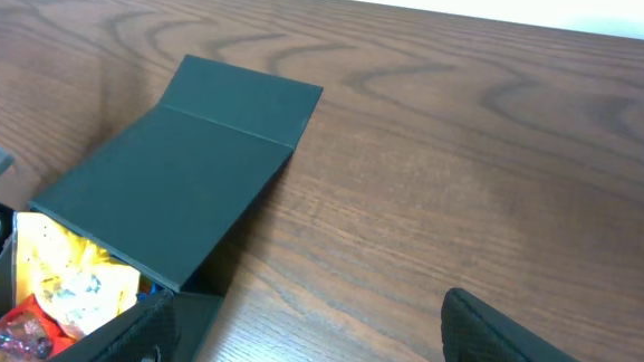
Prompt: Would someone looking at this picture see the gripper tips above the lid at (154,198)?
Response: No

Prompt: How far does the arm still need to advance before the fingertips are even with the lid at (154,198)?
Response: 24.0 centimetres

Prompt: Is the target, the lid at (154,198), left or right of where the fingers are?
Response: Left

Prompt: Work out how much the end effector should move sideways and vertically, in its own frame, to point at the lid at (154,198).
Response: 14.6 centimetres left, 8.5 centimetres down

